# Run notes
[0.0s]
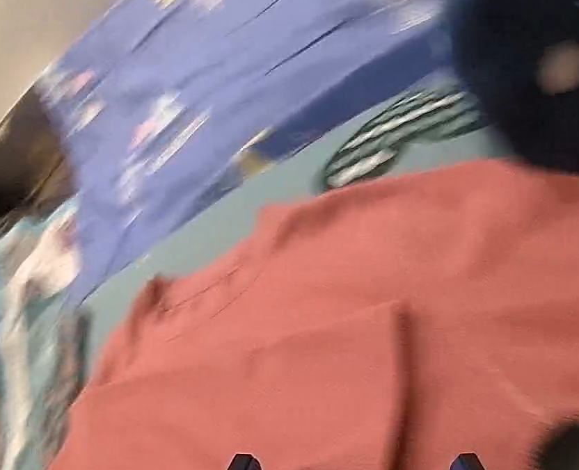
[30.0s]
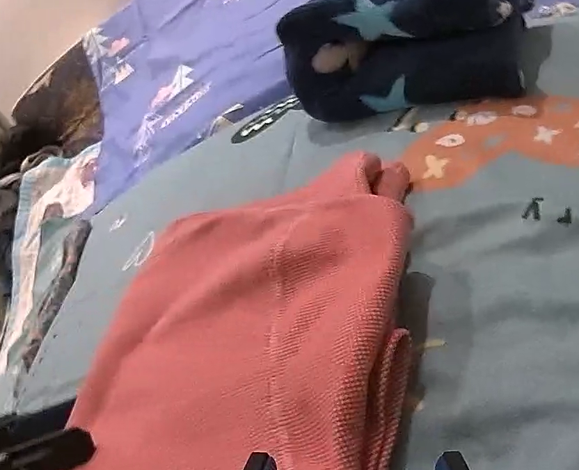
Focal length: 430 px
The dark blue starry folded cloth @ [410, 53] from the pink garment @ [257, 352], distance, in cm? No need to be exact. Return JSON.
{"answer_cm": 25}

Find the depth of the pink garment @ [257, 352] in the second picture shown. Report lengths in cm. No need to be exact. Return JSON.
{"answer_cm": 17}

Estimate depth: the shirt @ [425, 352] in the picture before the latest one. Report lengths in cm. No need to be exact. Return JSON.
{"answer_cm": 15}

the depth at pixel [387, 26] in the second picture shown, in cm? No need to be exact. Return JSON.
{"answer_cm": 29}

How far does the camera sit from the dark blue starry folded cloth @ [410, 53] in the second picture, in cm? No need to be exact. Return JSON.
{"answer_cm": 30}

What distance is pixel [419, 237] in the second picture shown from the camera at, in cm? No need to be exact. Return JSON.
{"answer_cm": 20}

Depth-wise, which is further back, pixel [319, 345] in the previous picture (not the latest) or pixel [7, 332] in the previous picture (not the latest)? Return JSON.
{"answer": "pixel [7, 332] in the previous picture (not the latest)"}

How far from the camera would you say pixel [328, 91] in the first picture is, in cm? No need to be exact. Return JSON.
{"answer_cm": 55}

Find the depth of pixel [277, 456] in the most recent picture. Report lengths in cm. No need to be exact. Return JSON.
{"answer_cm": 13}

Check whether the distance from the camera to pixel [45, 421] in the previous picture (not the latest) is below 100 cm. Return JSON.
{"answer": true}

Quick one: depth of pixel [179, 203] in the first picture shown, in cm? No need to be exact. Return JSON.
{"answer_cm": 65}

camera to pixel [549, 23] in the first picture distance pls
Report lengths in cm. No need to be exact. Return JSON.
{"answer_cm": 15}

